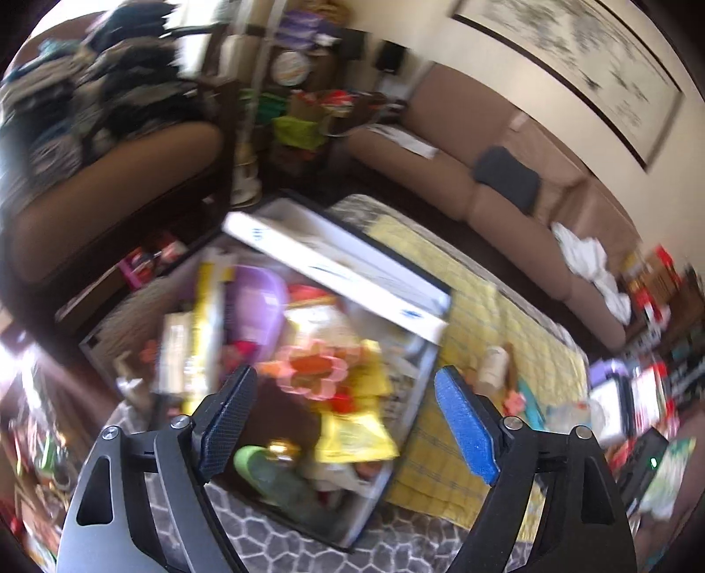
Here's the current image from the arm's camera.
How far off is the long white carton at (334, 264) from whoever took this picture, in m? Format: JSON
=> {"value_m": 0.265}
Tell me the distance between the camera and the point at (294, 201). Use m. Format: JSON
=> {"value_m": 0.374}
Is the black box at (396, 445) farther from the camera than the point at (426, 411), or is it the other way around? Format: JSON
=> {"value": "point at (426, 411)"}
